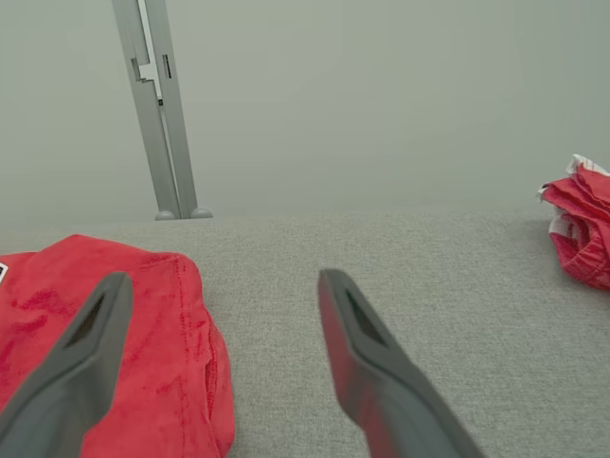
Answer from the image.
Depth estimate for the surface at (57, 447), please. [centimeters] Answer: 6.2 centimeters
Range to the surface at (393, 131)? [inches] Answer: 30.7 inches
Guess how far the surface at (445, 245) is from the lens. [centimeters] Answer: 40.8 centimeters
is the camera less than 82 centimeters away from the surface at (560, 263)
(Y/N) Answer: Y
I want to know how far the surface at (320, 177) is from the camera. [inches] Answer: 31.8 inches
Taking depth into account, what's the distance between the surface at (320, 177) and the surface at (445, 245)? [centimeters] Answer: 42.1 centimeters
